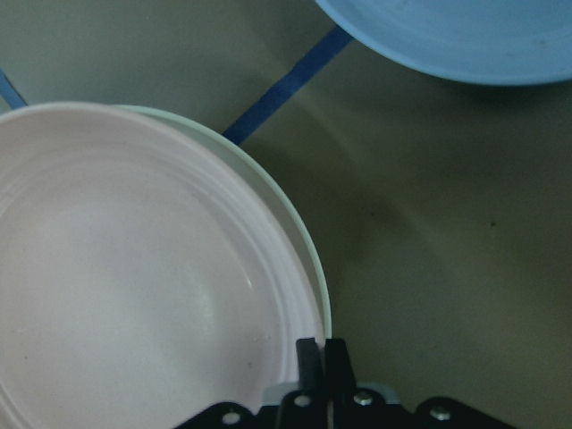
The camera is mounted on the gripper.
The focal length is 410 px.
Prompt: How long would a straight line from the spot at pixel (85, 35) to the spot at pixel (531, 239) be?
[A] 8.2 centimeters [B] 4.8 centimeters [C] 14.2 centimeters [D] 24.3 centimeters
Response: D

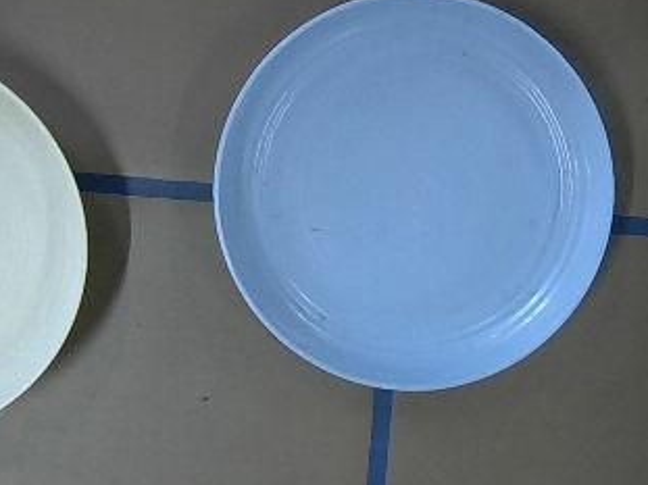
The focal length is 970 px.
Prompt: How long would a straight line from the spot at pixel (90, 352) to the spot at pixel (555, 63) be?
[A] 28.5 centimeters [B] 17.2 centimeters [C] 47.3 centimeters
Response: A

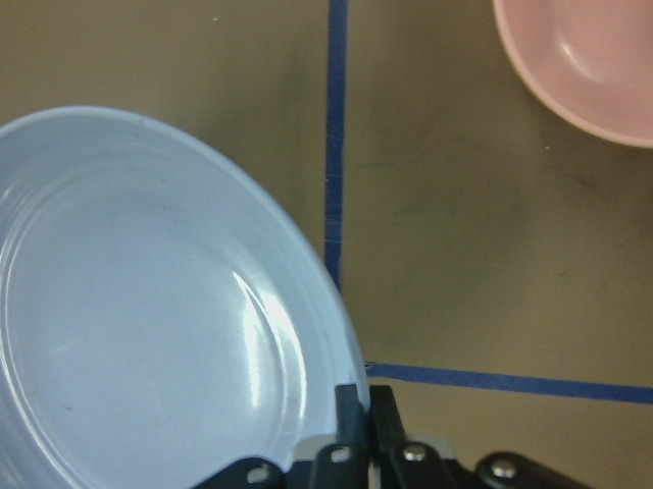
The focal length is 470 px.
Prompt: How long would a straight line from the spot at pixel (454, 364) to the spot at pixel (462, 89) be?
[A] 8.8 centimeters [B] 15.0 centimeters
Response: B

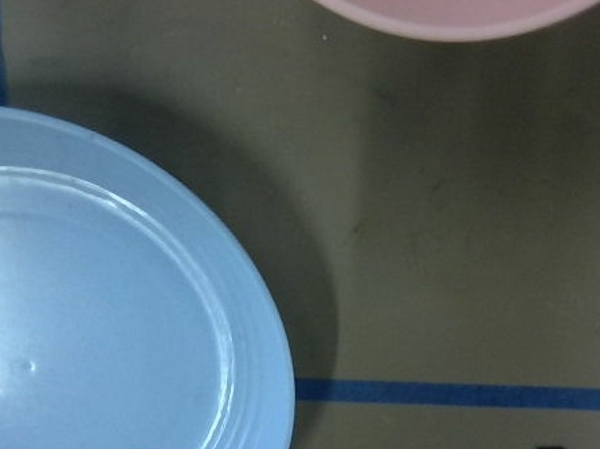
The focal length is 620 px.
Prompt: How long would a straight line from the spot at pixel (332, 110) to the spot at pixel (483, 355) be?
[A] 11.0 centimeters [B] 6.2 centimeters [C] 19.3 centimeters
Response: A

